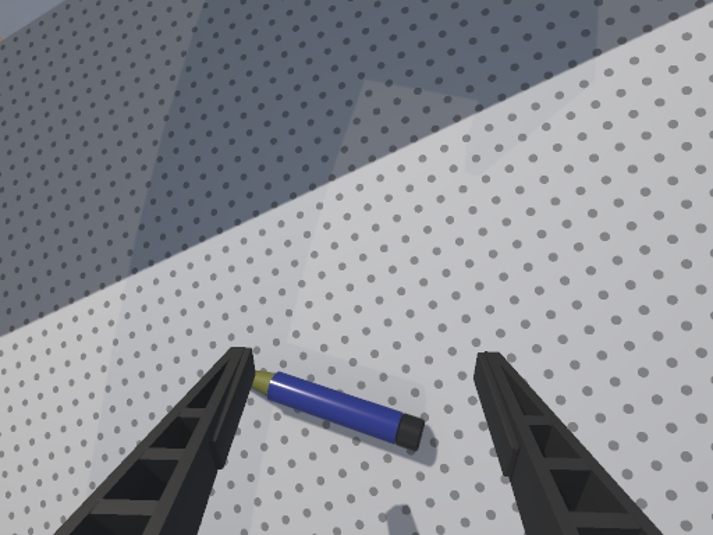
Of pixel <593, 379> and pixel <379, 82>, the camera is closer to pixel <593, 379>.
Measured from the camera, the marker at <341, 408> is 20.3 cm away.
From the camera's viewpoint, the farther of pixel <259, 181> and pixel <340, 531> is pixel <259, 181>.
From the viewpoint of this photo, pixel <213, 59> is 27.0 cm away.
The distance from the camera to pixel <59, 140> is 29.2 cm.
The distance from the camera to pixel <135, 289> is 25.9 cm.
